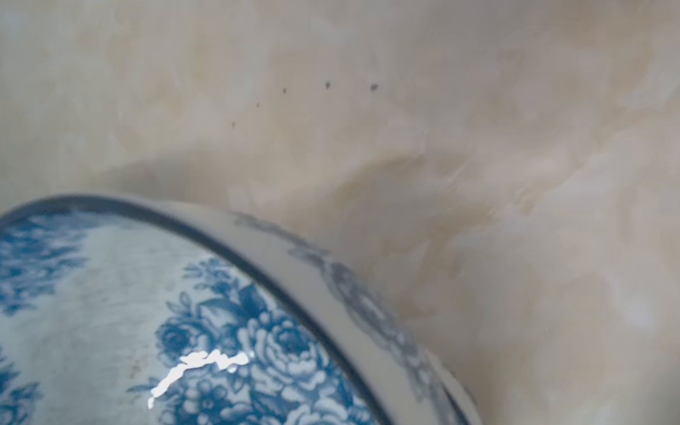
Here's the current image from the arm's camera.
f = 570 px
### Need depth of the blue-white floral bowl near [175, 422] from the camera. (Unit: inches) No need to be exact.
The blue-white floral bowl near [175, 422] sits about 6 in away.

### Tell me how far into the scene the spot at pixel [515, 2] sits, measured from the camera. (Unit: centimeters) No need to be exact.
21 cm, roughly.

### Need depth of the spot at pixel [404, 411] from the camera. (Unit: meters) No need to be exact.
0.08 m or so.

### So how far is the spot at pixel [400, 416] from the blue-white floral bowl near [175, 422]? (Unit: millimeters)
100 mm or so.

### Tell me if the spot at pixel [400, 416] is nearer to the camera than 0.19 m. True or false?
True

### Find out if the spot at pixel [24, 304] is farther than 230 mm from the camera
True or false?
False

